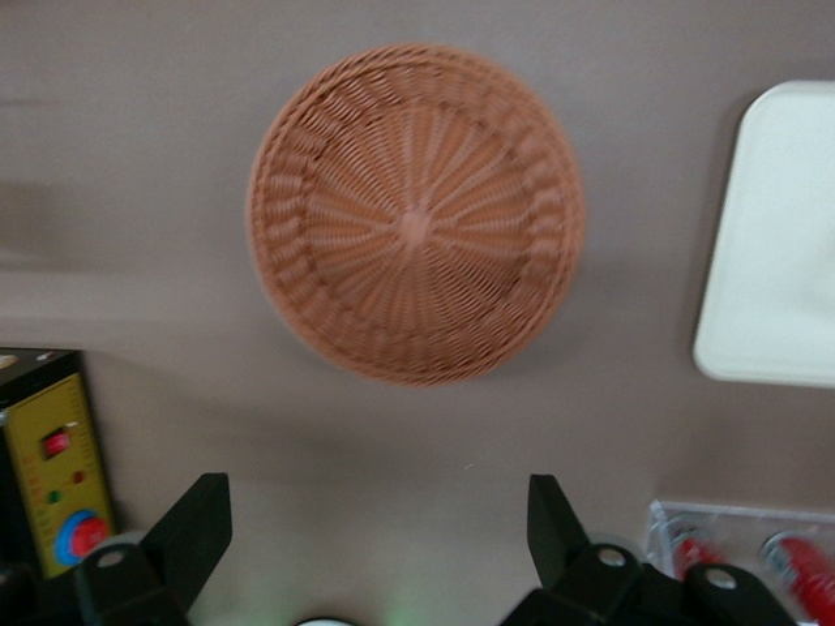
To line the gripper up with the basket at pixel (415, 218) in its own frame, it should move 0.009 m to the right and 0.094 m up.
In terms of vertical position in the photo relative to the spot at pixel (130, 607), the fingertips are further up.
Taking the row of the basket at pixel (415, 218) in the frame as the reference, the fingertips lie below it.
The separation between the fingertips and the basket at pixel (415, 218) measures 0.349 m.
